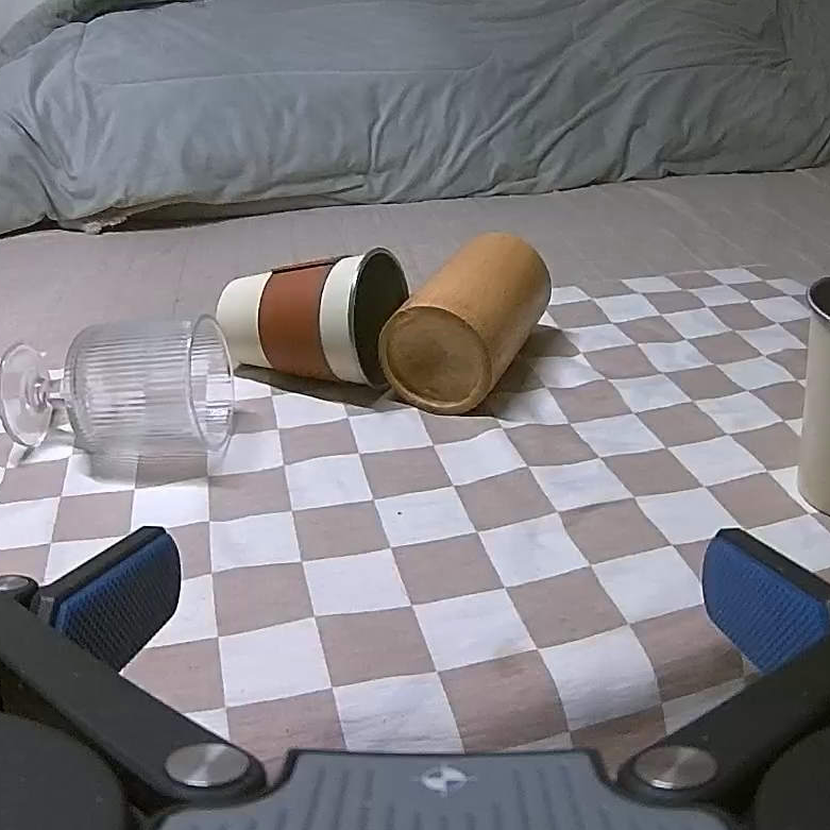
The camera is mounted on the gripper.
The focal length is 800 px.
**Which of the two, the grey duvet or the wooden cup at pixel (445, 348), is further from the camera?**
grey duvet

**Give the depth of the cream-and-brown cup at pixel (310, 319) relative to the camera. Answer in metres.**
0.440

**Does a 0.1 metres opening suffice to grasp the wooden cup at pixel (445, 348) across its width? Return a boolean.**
true

